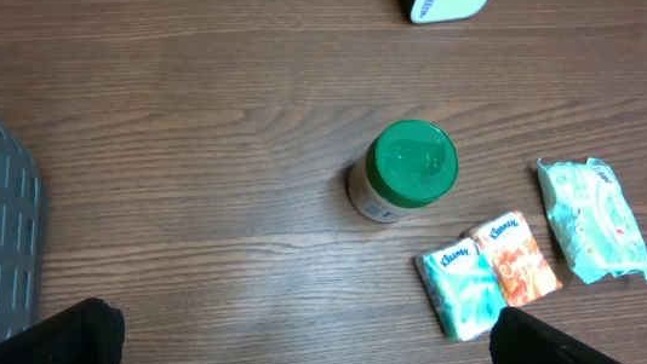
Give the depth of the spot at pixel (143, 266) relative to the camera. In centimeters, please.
31.8 centimeters
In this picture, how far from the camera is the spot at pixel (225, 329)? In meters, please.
0.316 meters
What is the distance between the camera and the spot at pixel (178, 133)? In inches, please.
14.0 inches
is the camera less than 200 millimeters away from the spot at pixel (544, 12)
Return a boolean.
False
